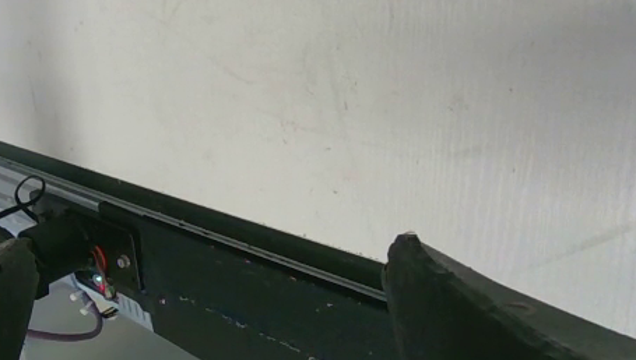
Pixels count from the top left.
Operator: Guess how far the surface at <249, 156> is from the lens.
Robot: Roughly 44 cm.
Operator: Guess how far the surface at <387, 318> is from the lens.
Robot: Roughly 41 cm.
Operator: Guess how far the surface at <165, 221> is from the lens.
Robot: Roughly 54 cm.
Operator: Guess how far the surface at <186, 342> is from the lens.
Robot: Roughly 57 cm.
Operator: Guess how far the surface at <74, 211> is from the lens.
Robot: Roughly 62 cm.
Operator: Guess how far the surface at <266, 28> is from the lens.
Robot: Roughly 39 cm.
